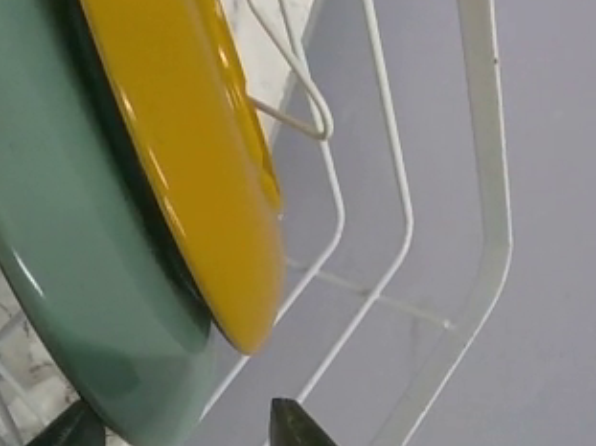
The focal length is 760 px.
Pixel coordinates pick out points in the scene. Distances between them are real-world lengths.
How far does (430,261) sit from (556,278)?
0.180 feet

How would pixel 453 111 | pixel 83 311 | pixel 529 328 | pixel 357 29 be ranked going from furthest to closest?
pixel 357 29 → pixel 453 111 → pixel 529 328 → pixel 83 311

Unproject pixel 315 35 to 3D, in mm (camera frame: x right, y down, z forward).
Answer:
(7, -92, 390)

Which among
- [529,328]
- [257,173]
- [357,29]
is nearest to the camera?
[257,173]

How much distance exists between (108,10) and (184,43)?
1.7 cm

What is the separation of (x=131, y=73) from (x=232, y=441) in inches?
11.10

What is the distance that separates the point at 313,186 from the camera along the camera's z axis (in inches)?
14.66

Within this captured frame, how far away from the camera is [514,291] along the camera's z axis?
0.33 meters

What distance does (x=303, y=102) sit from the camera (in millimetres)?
365

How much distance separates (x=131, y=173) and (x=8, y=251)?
0.090 ft

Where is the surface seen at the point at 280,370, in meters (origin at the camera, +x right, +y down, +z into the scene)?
(-0.009, 0.073, 0.367)

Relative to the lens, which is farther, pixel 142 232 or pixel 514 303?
pixel 514 303

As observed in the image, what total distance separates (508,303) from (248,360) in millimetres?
128

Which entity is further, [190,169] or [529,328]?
[529,328]

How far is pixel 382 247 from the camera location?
35.9cm

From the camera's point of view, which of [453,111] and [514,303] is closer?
[514,303]

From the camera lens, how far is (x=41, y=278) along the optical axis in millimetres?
116

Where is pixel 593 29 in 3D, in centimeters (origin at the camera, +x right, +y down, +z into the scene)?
(12.1, -7.9, 33.6)

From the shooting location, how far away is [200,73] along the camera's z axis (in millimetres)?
138

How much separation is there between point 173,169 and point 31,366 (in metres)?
0.16

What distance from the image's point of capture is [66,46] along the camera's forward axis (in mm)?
124

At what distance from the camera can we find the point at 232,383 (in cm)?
37.5

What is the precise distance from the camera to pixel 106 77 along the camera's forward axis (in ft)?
0.42
